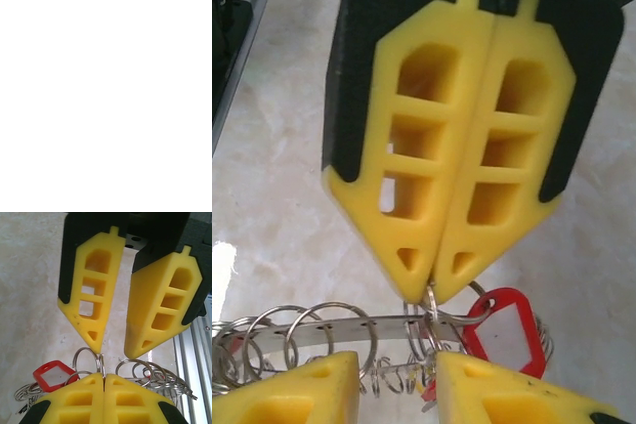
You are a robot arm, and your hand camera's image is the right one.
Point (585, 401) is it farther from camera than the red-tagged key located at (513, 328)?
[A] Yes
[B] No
[B]
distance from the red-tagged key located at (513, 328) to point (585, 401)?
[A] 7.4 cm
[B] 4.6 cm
[B]
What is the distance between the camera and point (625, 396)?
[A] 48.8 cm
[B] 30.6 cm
[B]
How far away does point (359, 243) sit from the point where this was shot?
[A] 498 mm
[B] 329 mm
[B]
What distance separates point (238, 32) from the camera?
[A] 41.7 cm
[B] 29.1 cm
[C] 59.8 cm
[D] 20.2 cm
[A]
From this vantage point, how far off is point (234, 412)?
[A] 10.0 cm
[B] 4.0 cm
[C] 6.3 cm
[C]
